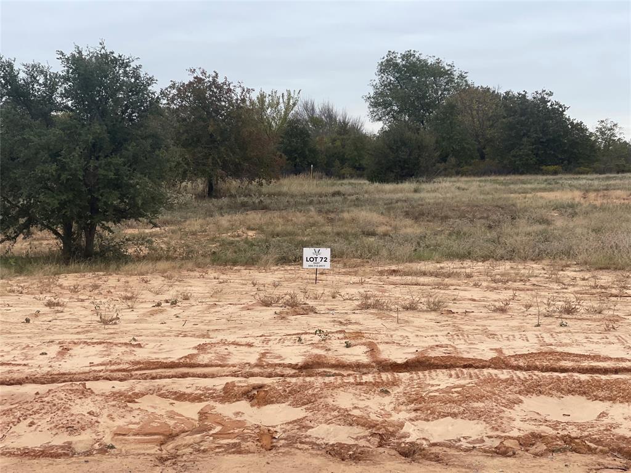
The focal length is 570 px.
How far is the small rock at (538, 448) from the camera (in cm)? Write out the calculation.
Opposite edges: (529, 449), (546, 449)
Physical size ≈ 13.2 cm
Size in pixels = 546 - 529 = 17 px
Depth = focal length · physical size / size in pixels = 570 · 13.2 / 17 = 442.6 cm
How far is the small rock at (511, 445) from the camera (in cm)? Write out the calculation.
Opposite edges: (502, 442), (520, 445)
Physical size ≈ 14.4 cm
Size in pixels = √((520 - 502)² + (445 - 442)²) = 18 px
Depth = focal length · physical size / size in pixels = 570 · 14.4 / 18 = 456.0 cm
